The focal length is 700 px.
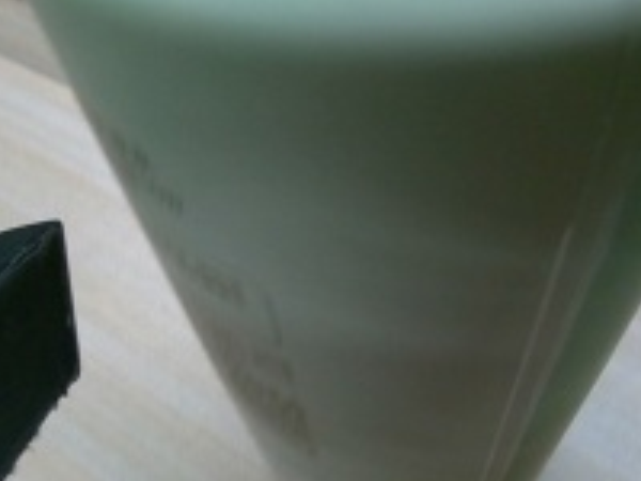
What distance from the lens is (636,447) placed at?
0.20 metres

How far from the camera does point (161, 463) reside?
0.697 feet

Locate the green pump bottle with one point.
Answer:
(421, 187)

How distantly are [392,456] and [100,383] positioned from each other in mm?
132

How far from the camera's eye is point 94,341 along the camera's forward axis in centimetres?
23.7

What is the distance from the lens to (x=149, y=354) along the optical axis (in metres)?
0.23

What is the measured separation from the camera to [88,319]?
24.2cm

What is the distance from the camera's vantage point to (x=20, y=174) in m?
0.28

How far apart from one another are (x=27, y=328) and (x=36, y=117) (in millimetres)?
244

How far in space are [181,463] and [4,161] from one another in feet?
0.50

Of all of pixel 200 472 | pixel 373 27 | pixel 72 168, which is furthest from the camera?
pixel 72 168

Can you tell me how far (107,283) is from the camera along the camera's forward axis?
9.82 inches

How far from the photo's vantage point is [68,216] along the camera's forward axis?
0.27 meters

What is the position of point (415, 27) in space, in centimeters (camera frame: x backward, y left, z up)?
(-5.6, -0.8, 1.7)

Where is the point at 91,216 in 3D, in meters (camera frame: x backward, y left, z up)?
(-0.267, 0.087, 0.009)

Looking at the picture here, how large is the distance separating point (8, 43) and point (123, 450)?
0.21 m

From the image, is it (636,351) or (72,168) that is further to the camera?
(72,168)
